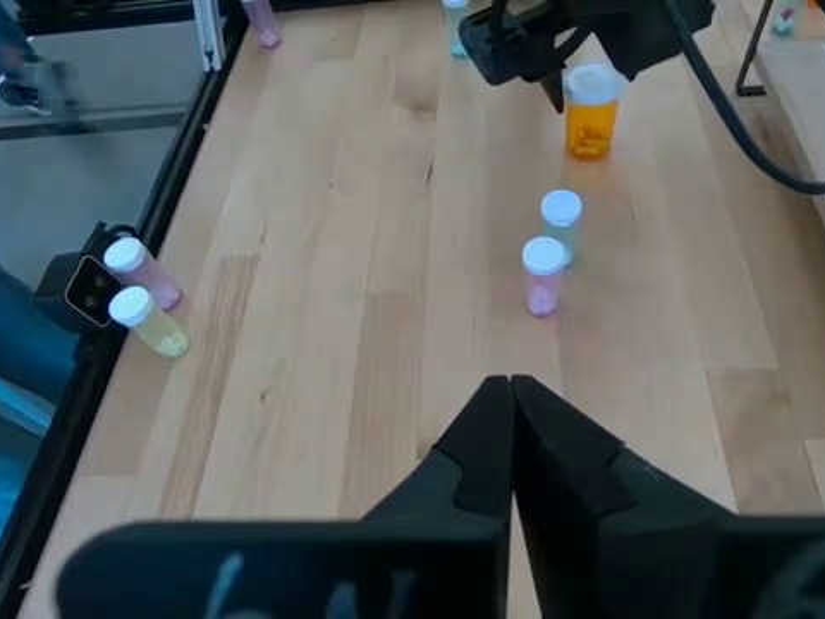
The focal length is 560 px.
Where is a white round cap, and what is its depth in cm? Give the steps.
Pixel: (133, 303)
Endpoints: (117, 321), (147, 290)
Apparent span = √((147 - 117)² + (321 - 290)²) = 43 px
Real span ≈ 2.7 cm
Distance = focal length × real span / apparent span = 560 × 2.7 / 43 = 35.2 cm
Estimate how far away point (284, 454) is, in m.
0.362
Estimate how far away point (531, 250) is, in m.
0.353
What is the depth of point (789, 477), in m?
0.319
